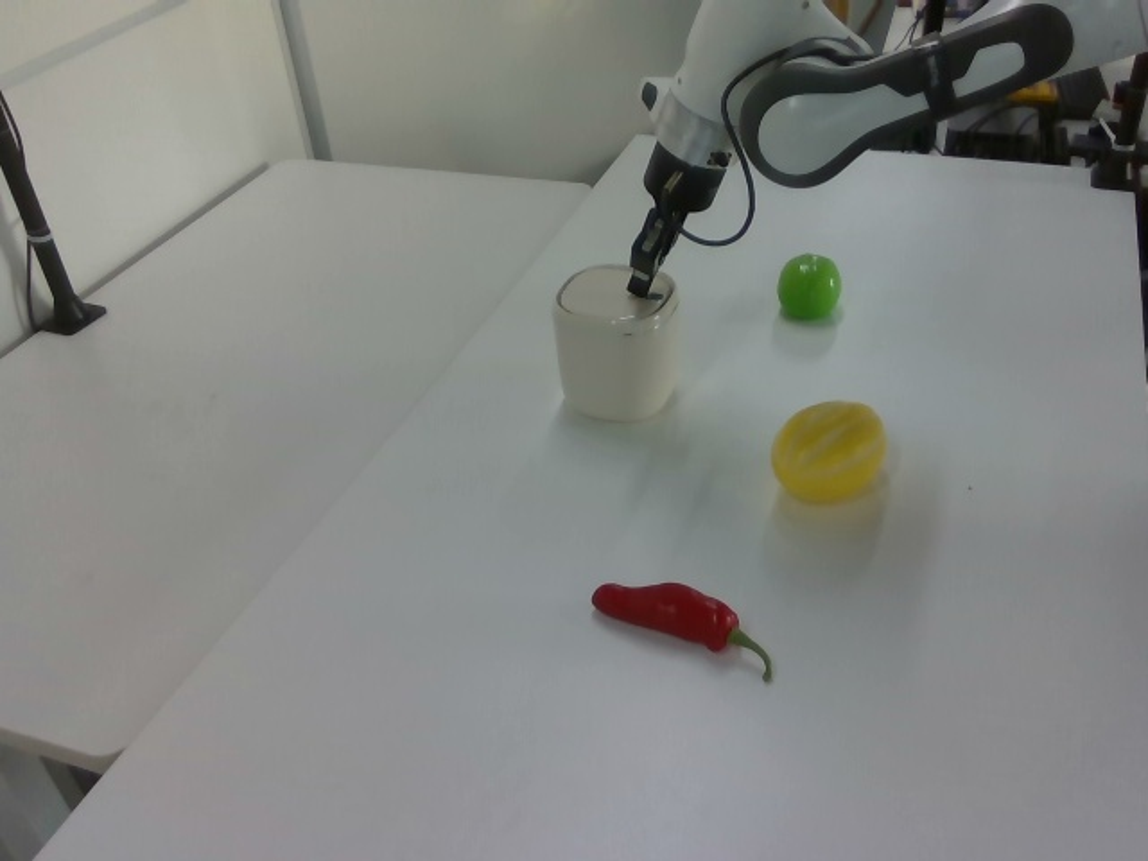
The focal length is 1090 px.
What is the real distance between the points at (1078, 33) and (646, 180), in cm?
40.6
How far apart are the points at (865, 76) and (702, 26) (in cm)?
17.4
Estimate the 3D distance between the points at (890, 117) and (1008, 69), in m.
0.092
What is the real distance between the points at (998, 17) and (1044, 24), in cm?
3.4
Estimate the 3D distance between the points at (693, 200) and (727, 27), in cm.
17.3
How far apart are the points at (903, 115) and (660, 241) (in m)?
0.302
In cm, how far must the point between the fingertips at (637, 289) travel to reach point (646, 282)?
2.1
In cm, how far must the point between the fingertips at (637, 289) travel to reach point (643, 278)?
2.9
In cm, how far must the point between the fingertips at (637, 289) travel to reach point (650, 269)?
6.7
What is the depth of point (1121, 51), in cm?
84.8
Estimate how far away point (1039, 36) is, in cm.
82.1
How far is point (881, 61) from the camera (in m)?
0.866
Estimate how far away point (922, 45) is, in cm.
85.3
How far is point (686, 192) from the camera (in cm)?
106.2
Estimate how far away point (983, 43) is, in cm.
83.2
